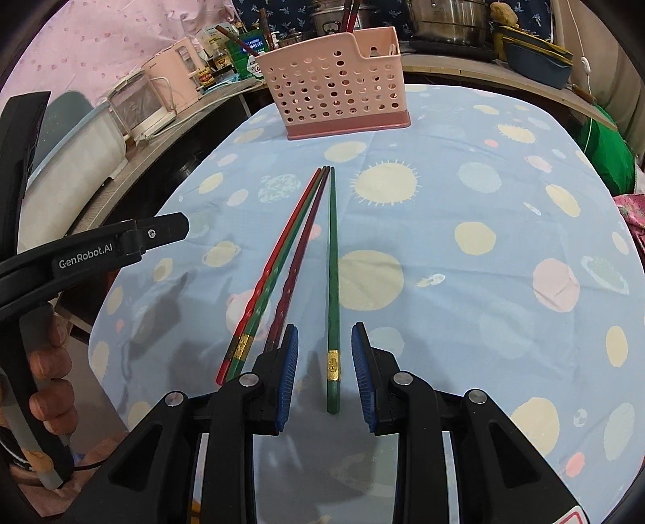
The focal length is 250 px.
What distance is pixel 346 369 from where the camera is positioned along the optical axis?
0.146 metres

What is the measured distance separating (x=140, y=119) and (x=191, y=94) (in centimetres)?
20.7

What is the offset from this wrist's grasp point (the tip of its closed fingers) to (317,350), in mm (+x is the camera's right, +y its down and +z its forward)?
(-6, 16, 29)

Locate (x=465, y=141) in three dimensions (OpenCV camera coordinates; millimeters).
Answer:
(172, -157, 238)

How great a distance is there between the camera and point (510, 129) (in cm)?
24.1

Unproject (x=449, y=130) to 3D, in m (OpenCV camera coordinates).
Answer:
(0.163, -0.182, 0.258)

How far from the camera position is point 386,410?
67mm

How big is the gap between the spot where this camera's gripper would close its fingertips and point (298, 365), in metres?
0.041

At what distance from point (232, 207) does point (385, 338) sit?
22.9 centimetres

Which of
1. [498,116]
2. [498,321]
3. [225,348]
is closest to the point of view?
[498,321]

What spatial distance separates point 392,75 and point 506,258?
9.93 inches

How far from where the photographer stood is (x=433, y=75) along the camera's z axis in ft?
1.342

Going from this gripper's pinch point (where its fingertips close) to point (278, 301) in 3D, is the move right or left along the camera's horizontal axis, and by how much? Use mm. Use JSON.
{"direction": "left", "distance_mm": 36}

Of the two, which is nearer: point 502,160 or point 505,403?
point 505,403

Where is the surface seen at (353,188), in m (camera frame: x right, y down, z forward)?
(0.029, -0.081, 0.236)

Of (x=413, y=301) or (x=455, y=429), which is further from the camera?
(x=413, y=301)

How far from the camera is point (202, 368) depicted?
17.1 cm

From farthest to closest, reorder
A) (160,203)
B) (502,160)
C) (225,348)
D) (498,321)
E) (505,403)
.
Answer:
(160,203), (502,160), (225,348), (498,321), (505,403)

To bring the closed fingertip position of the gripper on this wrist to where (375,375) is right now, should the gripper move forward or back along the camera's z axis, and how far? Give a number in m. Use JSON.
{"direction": "back", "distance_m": 0.048}

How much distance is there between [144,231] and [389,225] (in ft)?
0.582

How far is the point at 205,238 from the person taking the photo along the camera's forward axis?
260mm

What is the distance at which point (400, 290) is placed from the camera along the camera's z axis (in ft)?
0.546

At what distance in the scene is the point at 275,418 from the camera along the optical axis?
6.6cm

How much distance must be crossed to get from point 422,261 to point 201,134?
0.726 meters

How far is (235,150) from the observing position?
1.252 feet

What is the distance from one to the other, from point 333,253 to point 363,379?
0.403ft

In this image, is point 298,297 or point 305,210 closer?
point 298,297
